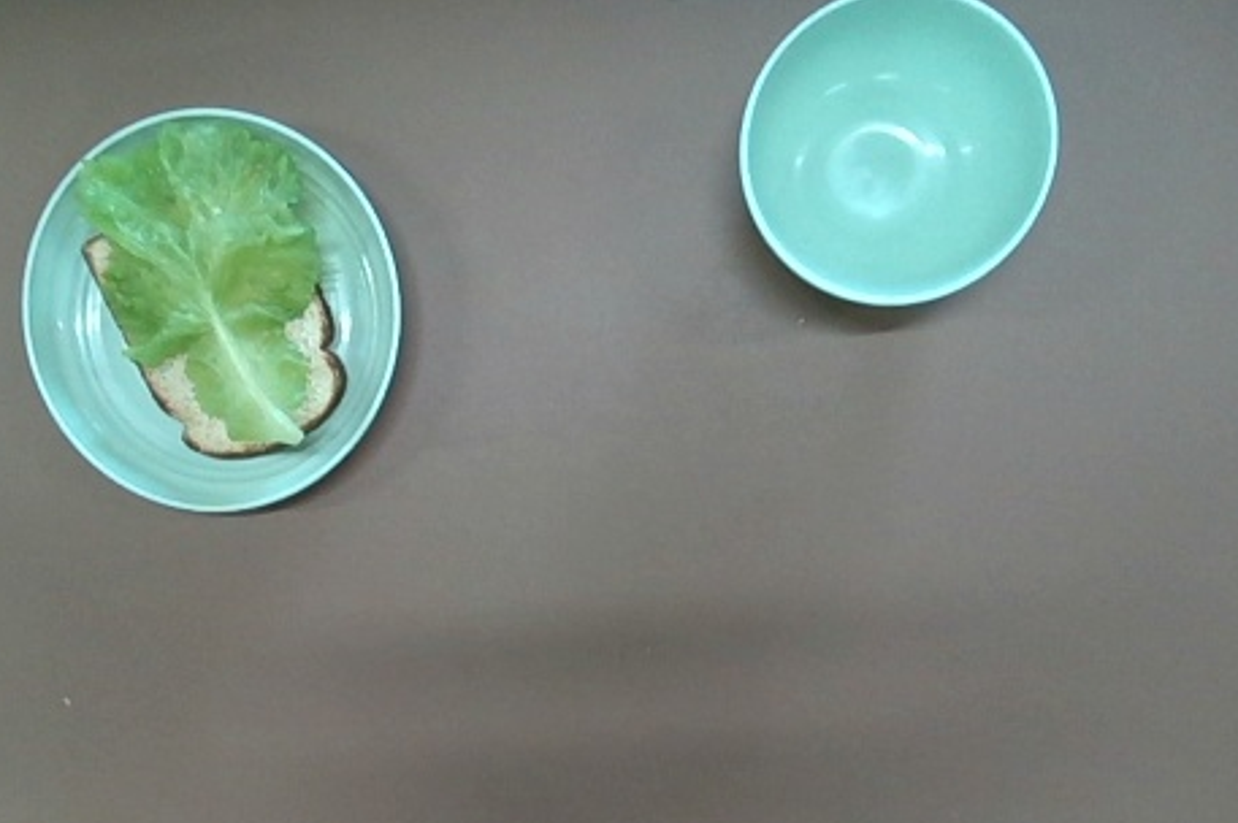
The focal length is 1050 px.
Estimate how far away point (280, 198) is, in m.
0.512
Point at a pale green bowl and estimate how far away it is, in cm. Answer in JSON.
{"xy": [900, 134], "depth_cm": 48.9}
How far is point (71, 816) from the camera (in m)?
0.602
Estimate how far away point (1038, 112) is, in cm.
45.0
